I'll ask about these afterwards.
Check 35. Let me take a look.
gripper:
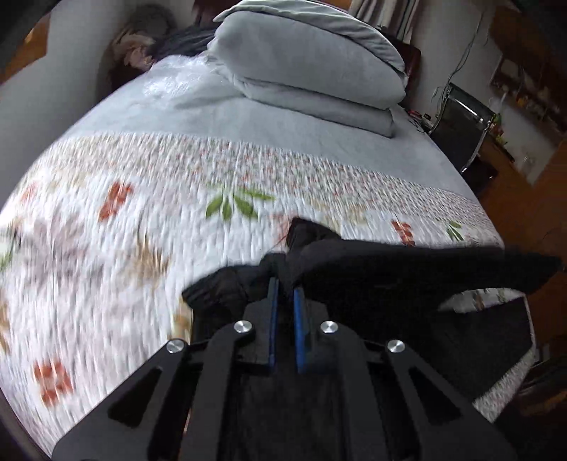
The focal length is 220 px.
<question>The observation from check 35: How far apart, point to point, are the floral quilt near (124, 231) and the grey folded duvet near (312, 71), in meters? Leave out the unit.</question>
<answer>0.672</answer>
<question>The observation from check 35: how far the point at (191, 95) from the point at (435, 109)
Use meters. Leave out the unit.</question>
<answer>2.170</answer>
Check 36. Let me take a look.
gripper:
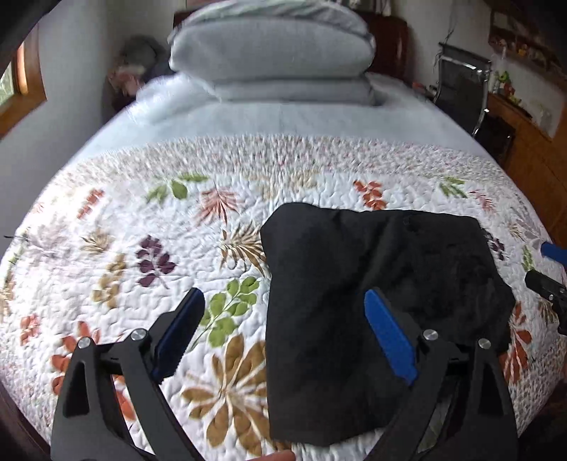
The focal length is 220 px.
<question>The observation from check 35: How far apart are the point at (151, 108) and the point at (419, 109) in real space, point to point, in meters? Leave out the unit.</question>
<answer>2.160</answer>
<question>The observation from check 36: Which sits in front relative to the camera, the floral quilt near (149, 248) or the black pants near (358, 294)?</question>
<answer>black pants</answer>
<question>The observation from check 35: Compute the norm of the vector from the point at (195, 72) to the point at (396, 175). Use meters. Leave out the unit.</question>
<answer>0.818</answer>
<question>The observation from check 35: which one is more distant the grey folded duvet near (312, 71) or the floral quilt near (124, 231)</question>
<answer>grey folded duvet</answer>
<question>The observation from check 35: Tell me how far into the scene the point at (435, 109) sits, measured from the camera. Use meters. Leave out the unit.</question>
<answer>1.510</answer>
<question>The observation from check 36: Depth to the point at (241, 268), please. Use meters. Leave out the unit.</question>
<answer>0.278</answer>
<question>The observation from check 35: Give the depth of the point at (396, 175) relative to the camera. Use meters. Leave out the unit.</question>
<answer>0.622</answer>
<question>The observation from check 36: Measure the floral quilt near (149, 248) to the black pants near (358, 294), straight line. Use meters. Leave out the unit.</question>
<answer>0.292</answer>
